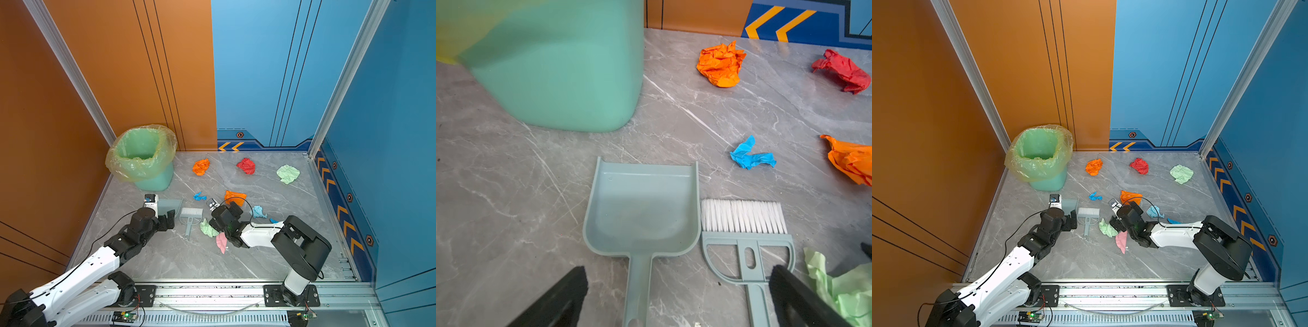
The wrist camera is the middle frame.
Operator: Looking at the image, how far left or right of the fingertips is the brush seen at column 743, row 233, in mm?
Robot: 78 right
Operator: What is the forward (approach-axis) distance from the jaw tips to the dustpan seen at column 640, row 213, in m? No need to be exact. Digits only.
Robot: 0.12
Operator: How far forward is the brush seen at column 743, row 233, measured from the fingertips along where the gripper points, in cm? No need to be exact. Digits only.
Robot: 11
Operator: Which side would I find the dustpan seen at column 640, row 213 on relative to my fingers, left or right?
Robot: left
